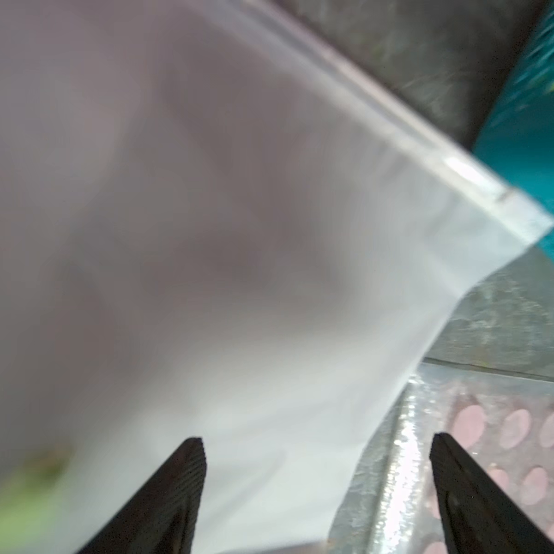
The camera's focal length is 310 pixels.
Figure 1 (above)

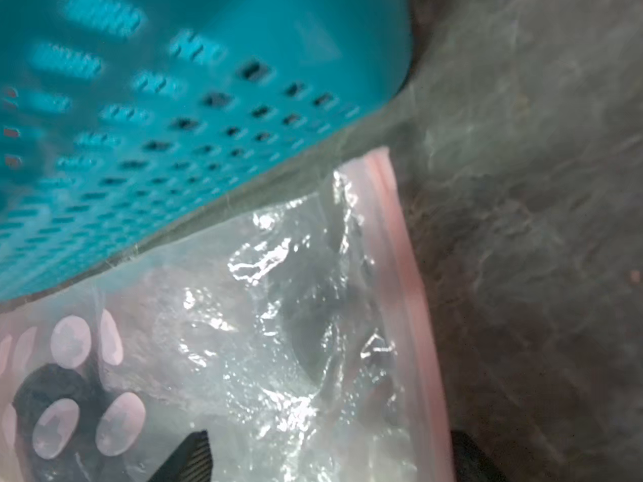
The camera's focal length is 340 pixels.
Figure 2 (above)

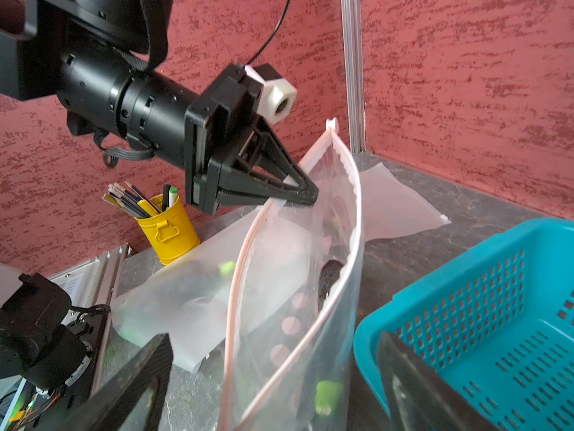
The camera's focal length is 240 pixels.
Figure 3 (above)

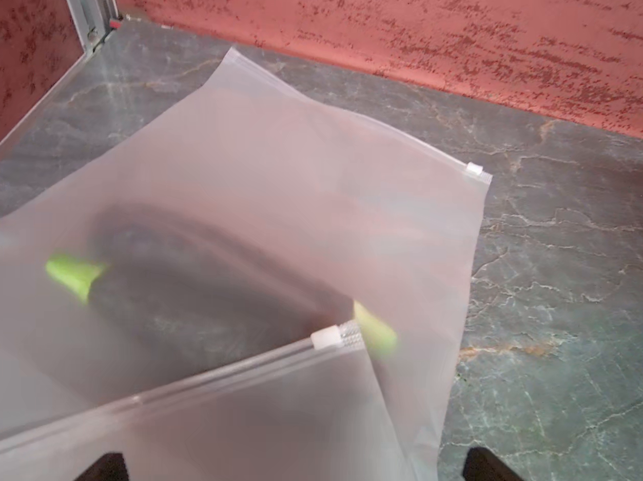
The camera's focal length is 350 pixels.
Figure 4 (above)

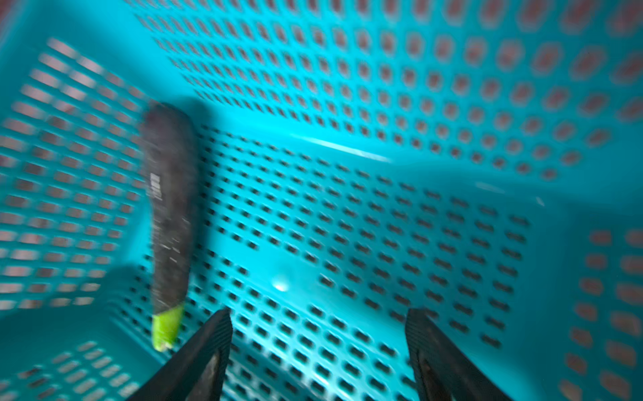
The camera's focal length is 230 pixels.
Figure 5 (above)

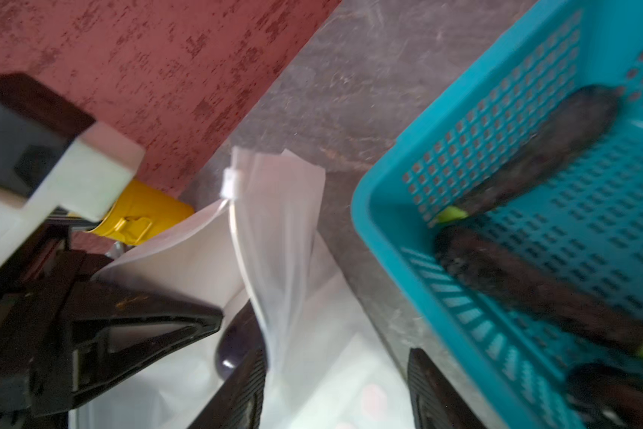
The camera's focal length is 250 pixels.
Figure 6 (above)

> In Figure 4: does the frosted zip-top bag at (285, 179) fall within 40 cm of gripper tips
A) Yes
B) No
A
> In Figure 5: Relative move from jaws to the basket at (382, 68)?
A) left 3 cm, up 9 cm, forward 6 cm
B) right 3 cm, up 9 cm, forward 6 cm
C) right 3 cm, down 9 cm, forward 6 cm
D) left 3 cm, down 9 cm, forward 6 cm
B
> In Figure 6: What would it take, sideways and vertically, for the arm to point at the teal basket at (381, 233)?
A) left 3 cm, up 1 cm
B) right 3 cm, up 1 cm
B
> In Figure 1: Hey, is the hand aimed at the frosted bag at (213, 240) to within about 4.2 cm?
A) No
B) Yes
A
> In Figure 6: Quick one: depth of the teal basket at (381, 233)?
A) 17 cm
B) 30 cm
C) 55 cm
A
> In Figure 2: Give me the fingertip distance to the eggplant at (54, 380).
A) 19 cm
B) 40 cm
A
